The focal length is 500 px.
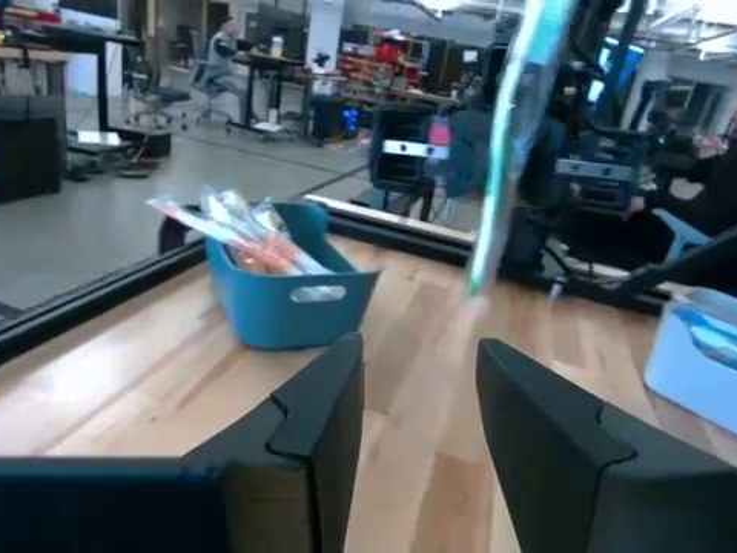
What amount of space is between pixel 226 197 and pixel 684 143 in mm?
1589

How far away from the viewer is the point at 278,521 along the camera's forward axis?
0.04 metres

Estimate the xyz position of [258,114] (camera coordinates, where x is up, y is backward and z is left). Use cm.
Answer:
(188.5, -581.4, 127.7)

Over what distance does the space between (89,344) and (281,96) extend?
579.8 cm

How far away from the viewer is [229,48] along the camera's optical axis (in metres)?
5.47

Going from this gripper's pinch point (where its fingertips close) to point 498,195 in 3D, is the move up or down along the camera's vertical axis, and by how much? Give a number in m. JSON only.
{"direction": "up", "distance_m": 0.066}

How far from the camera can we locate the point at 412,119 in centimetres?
36.6

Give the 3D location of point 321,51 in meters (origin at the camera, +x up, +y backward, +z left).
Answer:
(2.449, -5.425, 0.509)

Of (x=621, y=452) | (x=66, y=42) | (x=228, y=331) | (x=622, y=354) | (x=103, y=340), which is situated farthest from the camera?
(x=66, y=42)

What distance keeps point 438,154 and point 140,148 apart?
454.8cm

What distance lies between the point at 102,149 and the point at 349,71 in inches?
107.30

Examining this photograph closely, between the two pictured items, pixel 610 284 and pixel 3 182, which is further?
pixel 3 182

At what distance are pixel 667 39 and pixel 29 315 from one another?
516.4 cm

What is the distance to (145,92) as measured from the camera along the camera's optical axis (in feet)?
17.39

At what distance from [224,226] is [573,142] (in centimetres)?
30.3

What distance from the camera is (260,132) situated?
596.8 cm

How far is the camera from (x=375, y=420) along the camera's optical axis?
0.38m

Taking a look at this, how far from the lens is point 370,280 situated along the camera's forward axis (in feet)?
1.47

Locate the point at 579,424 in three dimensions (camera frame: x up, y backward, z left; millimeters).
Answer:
(-20, -66, -28)

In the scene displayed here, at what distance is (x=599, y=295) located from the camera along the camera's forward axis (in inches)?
26.99

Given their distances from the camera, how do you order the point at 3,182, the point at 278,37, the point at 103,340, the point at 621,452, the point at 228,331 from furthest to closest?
the point at 278,37, the point at 3,182, the point at 228,331, the point at 103,340, the point at 621,452

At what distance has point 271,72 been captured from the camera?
5.64 metres

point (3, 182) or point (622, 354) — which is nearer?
point (622, 354)

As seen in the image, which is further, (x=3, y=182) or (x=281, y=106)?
(x=281, y=106)

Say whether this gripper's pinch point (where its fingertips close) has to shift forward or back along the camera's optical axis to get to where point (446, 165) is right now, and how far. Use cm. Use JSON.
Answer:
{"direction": "forward", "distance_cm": 24.7}

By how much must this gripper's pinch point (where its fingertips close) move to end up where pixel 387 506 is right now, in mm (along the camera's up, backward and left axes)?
(-124, -200, 0)

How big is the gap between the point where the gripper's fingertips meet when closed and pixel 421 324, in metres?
0.44
